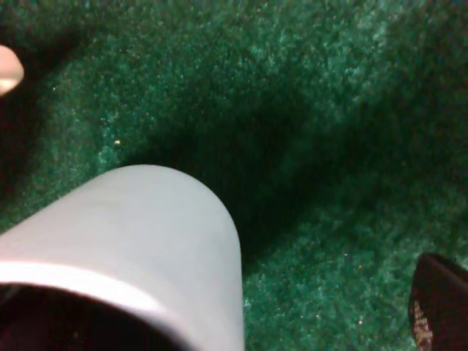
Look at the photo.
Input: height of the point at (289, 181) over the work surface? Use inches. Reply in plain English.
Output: Measured up from the work surface, the point at (289, 181) is at 0.0 in.
